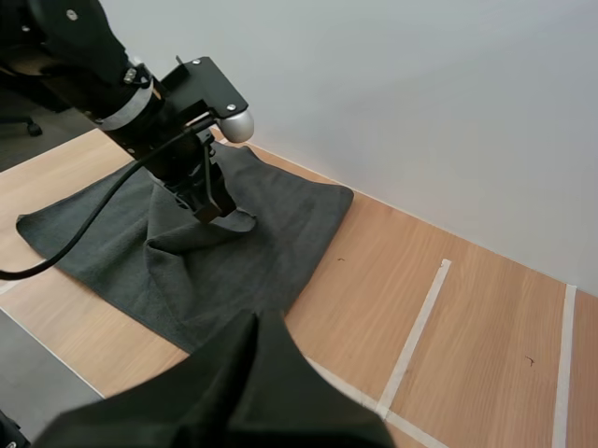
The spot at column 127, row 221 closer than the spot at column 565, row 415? Nope
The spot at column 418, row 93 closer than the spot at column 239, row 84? Yep
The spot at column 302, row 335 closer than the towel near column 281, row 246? Yep
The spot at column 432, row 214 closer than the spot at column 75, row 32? Nope
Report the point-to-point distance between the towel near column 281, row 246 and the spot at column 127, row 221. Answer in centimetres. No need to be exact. 23 cm
